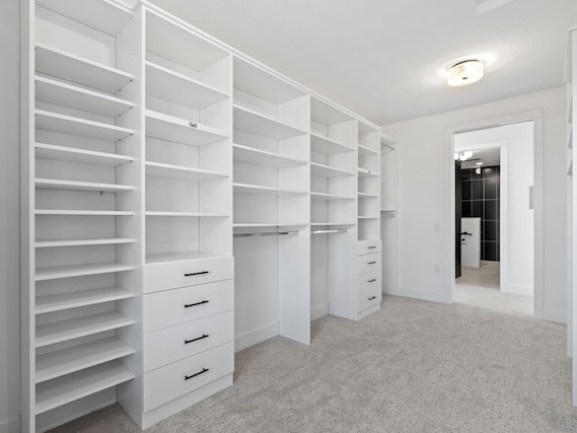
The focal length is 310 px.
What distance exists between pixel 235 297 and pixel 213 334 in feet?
2.37

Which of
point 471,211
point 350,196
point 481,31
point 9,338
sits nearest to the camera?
point 9,338

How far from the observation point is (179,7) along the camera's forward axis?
2035 millimetres

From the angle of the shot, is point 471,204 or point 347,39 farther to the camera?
point 471,204

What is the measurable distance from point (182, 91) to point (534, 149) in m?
3.90

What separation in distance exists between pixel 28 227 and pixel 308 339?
2219mm

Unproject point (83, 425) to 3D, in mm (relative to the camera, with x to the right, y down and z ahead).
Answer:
(-1125, 1146, 1656)

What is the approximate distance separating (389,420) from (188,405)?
119cm

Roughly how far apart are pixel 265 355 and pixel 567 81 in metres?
3.16

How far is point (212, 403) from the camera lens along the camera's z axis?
188 cm

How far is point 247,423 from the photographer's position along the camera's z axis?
5.57 feet

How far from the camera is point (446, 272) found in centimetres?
415

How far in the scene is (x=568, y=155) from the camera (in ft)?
8.15

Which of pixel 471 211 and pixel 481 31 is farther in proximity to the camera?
pixel 471 211

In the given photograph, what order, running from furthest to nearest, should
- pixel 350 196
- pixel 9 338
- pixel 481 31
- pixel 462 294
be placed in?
pixel 462 294 > pixel 350 196 > pixel 481 31 > pixel 9 338

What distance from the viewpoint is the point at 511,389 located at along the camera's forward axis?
207 centimetres

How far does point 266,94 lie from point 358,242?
186cm

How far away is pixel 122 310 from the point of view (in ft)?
5.89

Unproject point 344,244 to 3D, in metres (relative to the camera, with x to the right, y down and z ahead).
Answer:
(0.64, 0.33, 3.55)

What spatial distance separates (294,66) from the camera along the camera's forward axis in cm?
287

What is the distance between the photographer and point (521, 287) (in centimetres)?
478

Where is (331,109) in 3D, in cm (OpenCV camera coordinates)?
(43, -109, 311)
